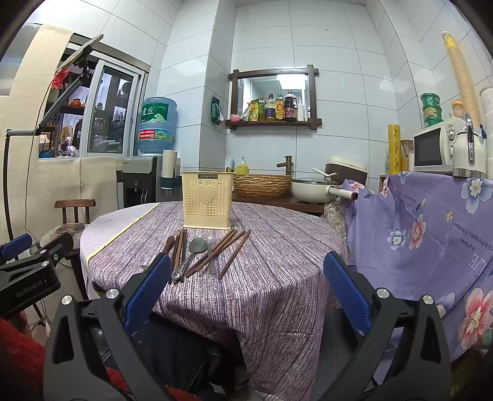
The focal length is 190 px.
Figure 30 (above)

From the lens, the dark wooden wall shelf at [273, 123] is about 134.1 cm away.
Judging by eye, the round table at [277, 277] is 26.8 cm from the camera.
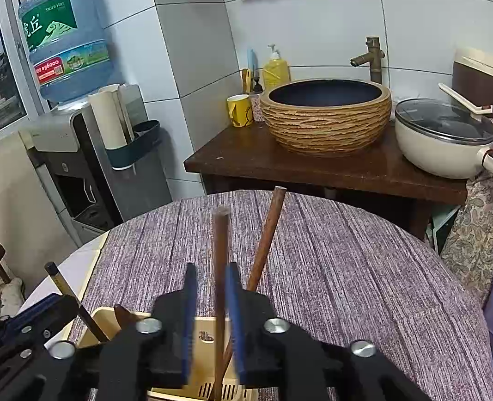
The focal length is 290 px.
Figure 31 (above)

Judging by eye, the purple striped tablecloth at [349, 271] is 40.9 cm from the camera.
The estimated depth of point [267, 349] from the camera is 7.0 cm.
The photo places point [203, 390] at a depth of 27.1 cm.
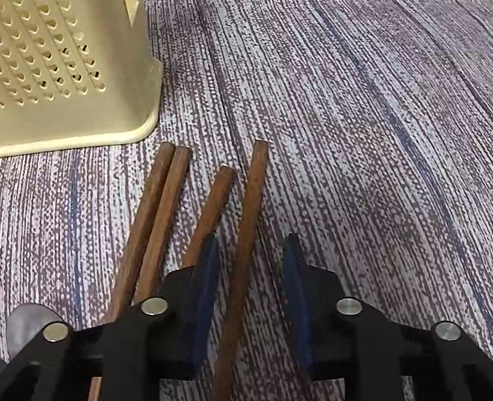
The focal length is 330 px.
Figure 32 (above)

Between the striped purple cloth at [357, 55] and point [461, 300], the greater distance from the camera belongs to the striped purple cloth at [357, 55].
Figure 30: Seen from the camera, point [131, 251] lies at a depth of 31.2 cm.
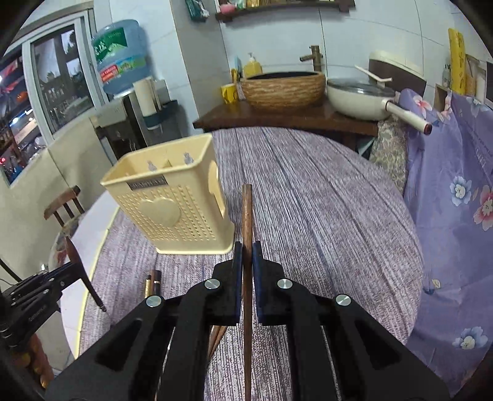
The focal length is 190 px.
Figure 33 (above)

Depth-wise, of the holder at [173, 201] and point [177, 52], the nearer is the holder at [173, 201].
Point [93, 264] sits 27.7 cm from the camera.
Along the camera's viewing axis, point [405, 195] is 49.7 cm out.
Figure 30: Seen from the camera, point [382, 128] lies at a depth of 114.3 cm.
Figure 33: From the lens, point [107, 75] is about 55.1 cm away.
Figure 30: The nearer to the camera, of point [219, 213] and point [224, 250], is point [224, 250].
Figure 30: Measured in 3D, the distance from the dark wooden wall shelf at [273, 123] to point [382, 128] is 88.6 cm.
